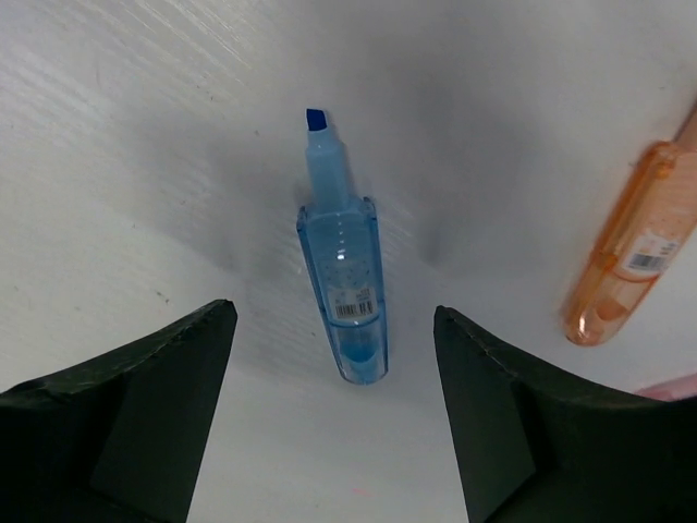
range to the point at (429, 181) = 143 millimeters
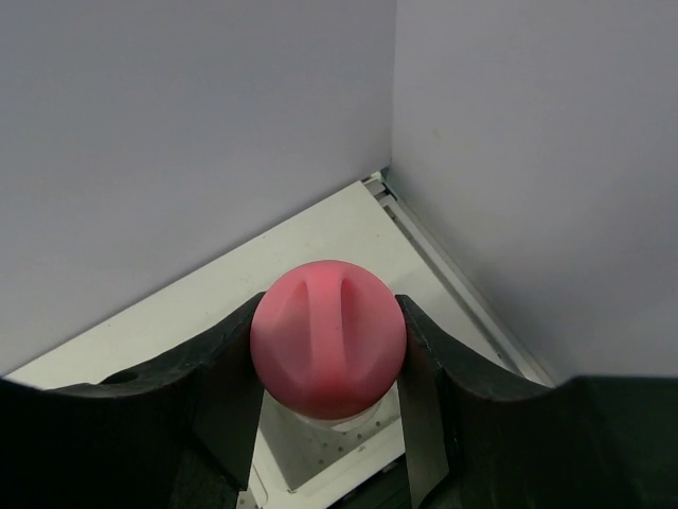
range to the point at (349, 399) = 100 millimeters
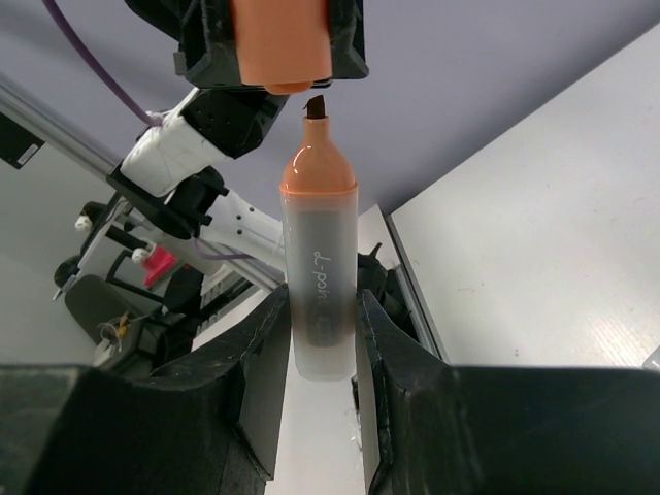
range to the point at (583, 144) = 614 millimeters
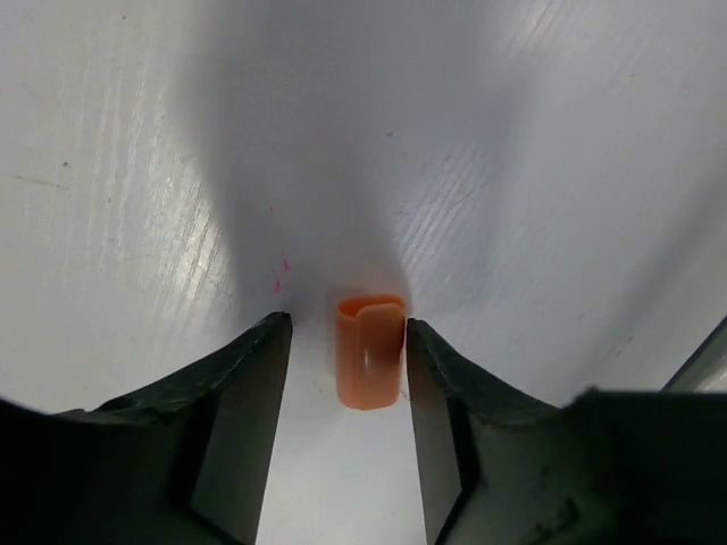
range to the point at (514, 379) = 179 millimeters
